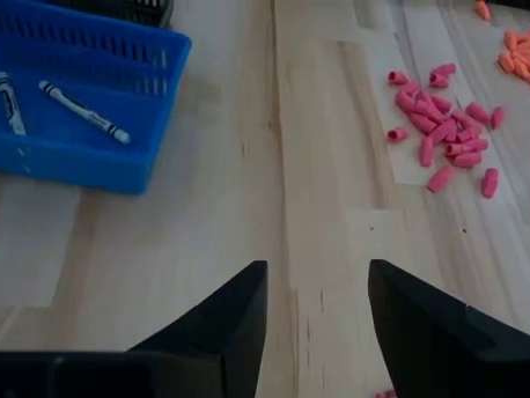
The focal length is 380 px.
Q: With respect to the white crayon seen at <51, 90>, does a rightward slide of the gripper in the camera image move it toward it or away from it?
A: away from it
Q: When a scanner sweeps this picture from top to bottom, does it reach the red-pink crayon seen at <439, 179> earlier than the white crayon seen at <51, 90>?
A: no
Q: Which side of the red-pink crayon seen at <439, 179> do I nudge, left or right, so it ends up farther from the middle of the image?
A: left
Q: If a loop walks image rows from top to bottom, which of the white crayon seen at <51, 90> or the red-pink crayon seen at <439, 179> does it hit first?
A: the white crayon
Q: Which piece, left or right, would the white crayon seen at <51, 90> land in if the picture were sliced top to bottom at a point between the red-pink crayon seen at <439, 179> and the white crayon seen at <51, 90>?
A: left
